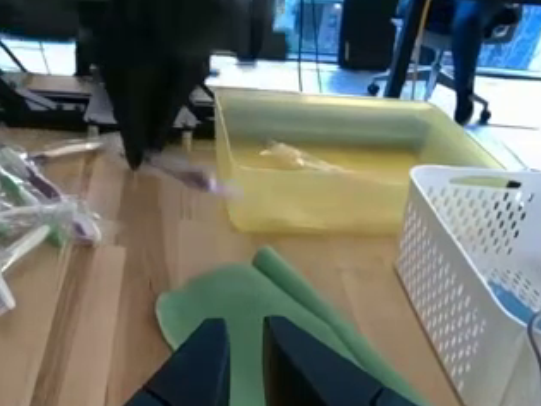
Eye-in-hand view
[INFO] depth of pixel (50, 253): 42.7 cm.
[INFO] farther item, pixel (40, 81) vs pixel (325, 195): Pixel (40, 81).
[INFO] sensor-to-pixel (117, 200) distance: 51.1 cm.
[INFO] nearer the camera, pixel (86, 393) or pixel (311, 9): Pixel (86, 393).
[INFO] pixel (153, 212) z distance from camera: 50.3 cm.
